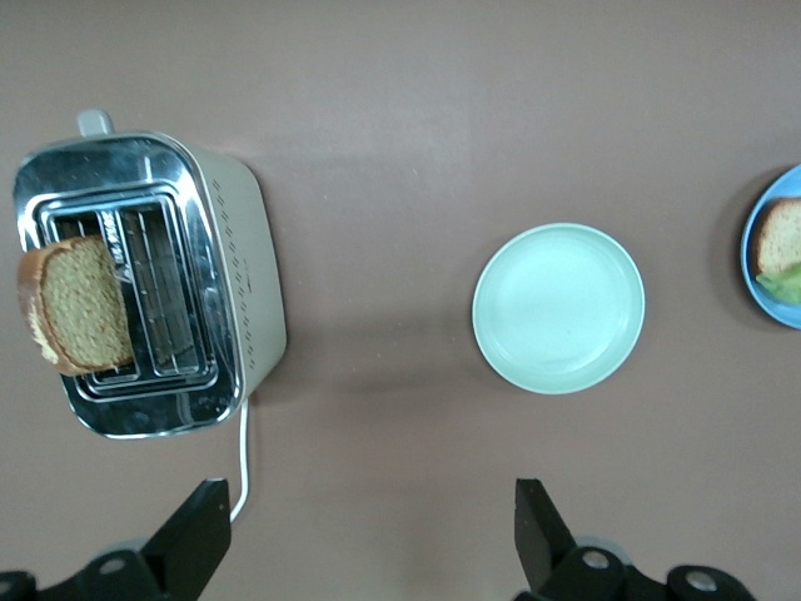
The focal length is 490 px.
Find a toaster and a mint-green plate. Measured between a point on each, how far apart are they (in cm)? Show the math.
Toaster: at (177, 209), depth ≈ 37.4 cm
Mint-green plate: at (560, 293), depth ≈ 57.1 cm
Offset in the image plane ≈ 36.4 cm
Depth offset = 57.1 − 37.4 = 19.7 cm
Distance = √(offset in the image plane² + depth offset²) = √(36.4² + 19.7²) = 41.4 cm
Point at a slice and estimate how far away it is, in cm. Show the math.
Position in the image: (68, 288)
Edge pixels: (56, 243), (88, 371)
Apparent span = √((88 − 56)² + (371 − 243)²) = 132 px
Real span ≈ 9.9 cm
Depth = focal length × real span ÷ apparent span = 490 × 9.9 ÷ 132 = 36.8 cm
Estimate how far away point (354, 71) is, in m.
0.530
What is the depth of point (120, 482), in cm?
61.4
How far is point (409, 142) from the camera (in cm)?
54.4
